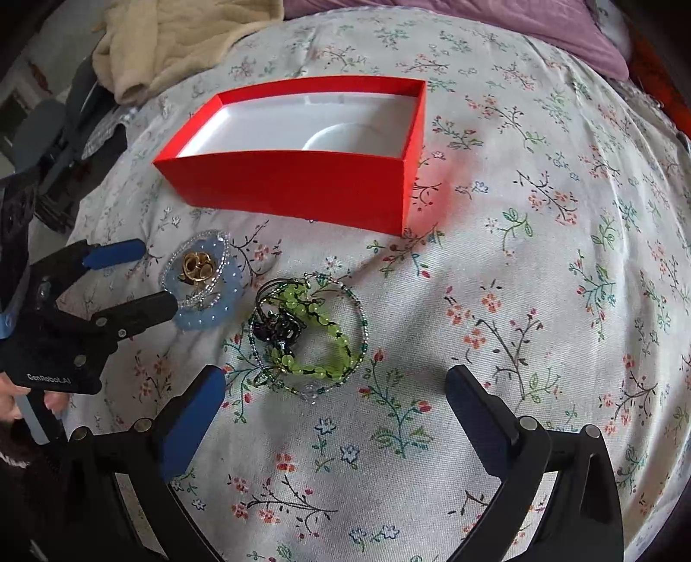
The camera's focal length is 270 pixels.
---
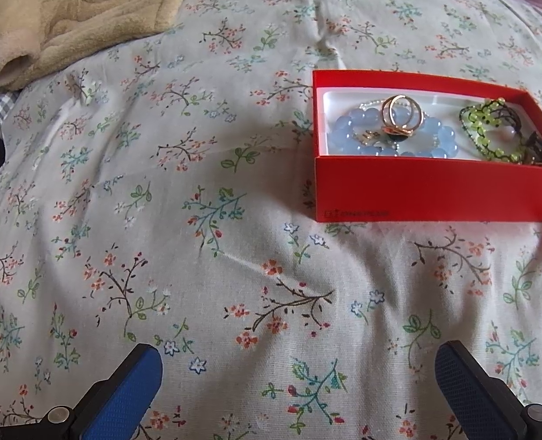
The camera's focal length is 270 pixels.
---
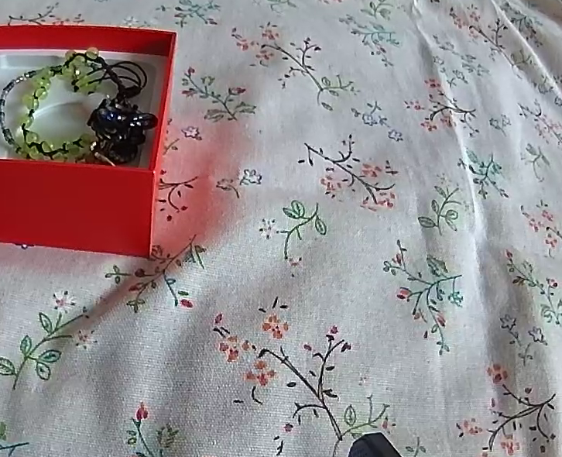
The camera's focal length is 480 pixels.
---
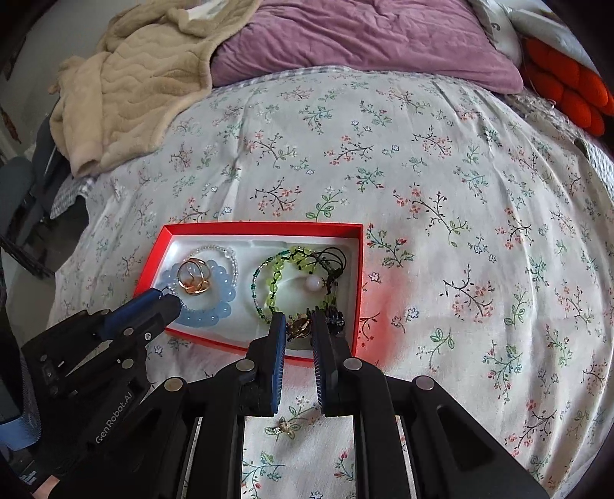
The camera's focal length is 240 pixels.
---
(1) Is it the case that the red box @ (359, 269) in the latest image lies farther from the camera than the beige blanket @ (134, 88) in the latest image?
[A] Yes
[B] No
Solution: B
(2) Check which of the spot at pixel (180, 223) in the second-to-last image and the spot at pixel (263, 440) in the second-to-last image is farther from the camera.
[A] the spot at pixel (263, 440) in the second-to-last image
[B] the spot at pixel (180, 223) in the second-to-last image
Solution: B
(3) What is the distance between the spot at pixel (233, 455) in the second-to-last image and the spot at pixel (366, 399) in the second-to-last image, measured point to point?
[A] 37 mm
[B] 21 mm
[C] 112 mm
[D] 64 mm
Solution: D
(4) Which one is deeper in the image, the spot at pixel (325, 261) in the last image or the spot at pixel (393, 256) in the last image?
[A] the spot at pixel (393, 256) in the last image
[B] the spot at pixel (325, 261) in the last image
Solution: A
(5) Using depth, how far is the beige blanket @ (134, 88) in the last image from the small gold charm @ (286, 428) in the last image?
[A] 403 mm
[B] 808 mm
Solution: B
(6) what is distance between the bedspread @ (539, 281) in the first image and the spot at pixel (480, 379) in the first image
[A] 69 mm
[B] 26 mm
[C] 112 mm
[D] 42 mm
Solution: A
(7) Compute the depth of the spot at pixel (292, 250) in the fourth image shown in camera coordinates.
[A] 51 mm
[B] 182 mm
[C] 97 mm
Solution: B
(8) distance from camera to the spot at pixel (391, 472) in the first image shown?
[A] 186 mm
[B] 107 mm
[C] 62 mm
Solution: B
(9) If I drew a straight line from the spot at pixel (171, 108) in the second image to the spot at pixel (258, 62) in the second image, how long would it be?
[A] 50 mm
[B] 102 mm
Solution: B
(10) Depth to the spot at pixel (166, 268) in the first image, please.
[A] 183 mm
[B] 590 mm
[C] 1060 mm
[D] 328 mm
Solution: A
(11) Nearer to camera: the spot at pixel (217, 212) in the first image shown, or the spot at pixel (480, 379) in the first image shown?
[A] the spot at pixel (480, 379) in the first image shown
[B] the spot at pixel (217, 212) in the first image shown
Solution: A
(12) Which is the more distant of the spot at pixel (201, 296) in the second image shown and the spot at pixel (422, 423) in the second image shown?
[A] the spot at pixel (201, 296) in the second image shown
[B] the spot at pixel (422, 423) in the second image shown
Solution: A
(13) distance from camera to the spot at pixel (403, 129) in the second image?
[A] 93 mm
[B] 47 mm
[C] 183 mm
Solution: C
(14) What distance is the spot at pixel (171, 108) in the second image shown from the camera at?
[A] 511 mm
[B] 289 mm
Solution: B
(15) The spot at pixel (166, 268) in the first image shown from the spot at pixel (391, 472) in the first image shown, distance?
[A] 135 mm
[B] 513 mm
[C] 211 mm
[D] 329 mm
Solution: C
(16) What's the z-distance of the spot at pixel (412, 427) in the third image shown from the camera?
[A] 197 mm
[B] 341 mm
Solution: A
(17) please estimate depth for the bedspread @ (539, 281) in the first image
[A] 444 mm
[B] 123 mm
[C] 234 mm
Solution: B
